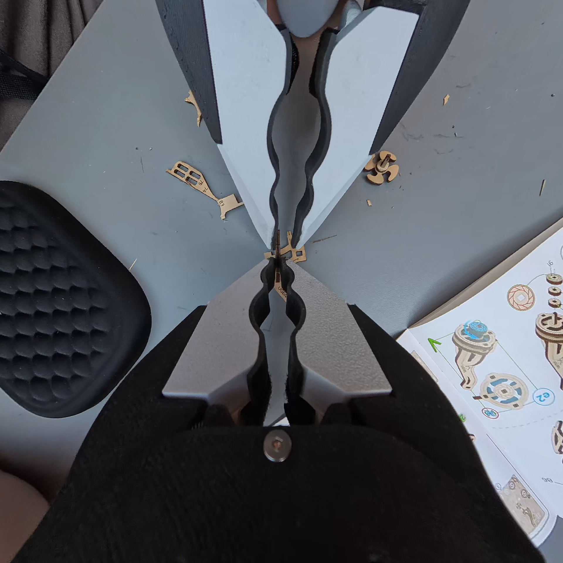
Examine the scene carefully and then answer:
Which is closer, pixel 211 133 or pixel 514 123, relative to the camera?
pixel 211 133

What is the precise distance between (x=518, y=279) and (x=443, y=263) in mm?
37

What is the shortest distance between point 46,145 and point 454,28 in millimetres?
275

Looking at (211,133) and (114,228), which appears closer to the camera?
(211,133)

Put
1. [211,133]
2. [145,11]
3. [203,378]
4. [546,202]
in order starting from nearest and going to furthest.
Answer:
[203,378], [211,133], [546,202], [145,11]

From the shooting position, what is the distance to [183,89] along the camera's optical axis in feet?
0.587

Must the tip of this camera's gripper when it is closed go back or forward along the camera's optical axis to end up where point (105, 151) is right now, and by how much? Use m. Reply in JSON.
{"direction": "forward", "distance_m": 0.033}

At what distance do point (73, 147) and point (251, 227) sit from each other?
0.161 m

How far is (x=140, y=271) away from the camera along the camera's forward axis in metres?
0.182

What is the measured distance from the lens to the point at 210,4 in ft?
0.225

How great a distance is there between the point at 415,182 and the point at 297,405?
172mm

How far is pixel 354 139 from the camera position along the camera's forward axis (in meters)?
0.095

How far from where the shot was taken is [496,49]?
6.01 inches

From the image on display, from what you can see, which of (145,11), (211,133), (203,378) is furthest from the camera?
(145,11)

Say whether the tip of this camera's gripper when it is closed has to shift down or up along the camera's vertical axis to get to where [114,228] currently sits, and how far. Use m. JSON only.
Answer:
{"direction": "up", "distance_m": 0.028}

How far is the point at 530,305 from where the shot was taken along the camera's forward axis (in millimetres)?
135

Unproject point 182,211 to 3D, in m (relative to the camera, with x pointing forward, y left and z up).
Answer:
(0.178, 0.075, 0.053)

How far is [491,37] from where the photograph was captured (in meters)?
0.153

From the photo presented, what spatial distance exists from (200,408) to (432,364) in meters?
0.151

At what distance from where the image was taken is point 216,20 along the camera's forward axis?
2.79 inches

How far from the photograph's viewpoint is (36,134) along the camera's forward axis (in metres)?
0.194

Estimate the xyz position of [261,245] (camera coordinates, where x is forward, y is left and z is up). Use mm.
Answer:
(171, 15, 26)

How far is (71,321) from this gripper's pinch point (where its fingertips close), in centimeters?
15.5

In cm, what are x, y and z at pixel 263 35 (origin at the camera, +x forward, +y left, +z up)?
(7.3, 0.6, 7.6)

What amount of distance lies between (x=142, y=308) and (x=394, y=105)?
7.42 inches

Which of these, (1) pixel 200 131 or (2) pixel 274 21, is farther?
(1) pixel 200 131

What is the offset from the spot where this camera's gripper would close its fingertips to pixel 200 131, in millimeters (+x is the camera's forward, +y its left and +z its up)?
(24, 59, 99)
